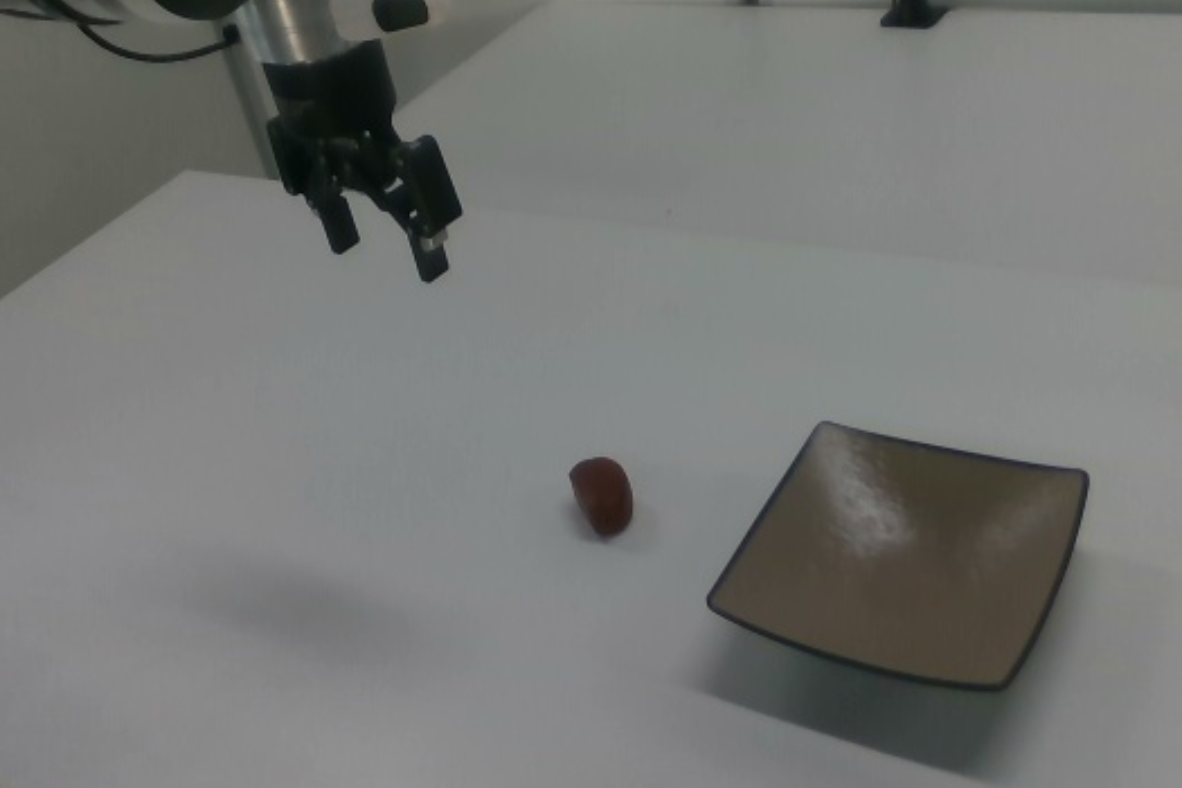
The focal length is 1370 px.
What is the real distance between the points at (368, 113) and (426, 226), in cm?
7.9
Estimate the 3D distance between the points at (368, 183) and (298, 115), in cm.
6.2
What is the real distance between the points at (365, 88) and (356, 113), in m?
0.016
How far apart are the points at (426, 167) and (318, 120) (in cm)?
7.2
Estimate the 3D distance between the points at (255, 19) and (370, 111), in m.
0.090
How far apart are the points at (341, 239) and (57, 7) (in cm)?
26.9
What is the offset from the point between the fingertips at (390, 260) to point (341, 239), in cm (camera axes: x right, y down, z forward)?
-3.8, -1.5, 1.8
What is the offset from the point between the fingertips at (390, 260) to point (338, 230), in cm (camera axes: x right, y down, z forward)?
-3.9, -2.1, 1.5
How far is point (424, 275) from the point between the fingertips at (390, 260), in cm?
4.9
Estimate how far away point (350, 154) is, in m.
0.883
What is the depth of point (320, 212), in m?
0.948
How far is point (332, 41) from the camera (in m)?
0.816
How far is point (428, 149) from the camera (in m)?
0.859
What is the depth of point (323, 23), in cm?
80.9
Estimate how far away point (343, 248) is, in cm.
96.9
